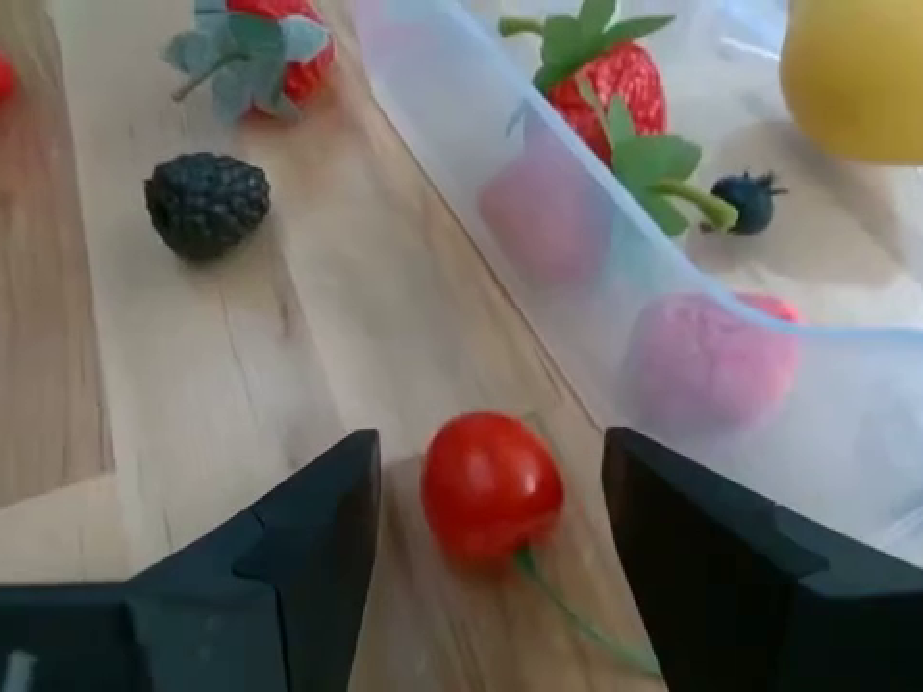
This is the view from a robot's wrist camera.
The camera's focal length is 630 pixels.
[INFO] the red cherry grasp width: 2.4 centimeters
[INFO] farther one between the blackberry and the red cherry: the blackberry
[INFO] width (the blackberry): 2.7 centimeters
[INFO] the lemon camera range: 13.1 centimeters
